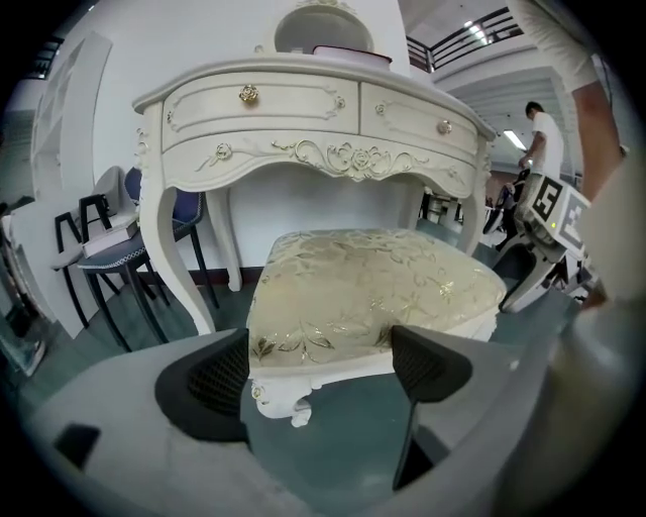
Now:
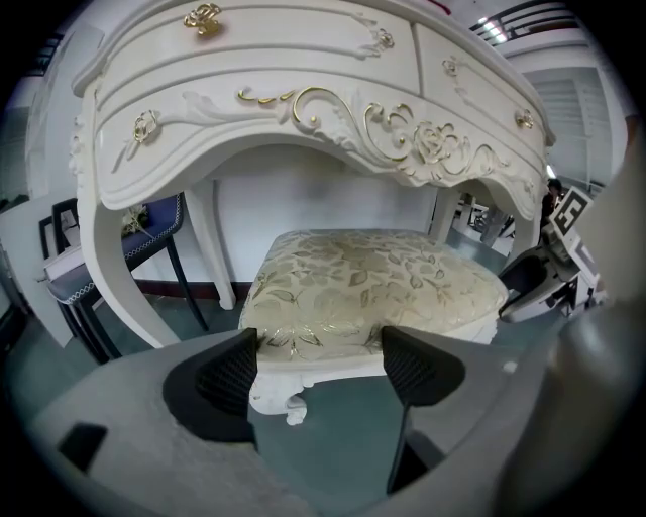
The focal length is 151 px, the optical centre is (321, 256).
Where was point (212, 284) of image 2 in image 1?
[225, 270]
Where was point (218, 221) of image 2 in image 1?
[229, 216]
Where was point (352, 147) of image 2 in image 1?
[321, 167]
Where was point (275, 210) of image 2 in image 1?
[276, 206]
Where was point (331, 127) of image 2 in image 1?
[312, 158]
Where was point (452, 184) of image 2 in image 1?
[381, 178]
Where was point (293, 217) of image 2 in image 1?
[290, 212]
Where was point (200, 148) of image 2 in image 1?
[253, 166]
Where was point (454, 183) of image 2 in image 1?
[382, 178]
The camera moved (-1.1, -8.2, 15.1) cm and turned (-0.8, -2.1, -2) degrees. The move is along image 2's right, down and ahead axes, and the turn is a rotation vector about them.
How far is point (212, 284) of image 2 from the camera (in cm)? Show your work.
Same point in image 1: (225, 270)
Lens distortion: too large to triangulate
Estimated depth: about 61.3 cm
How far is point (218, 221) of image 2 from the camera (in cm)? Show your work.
Same point in image 1: (229, 216)
Lens distortion: too large to triangulate
Estimated depth: about 51.6 cm
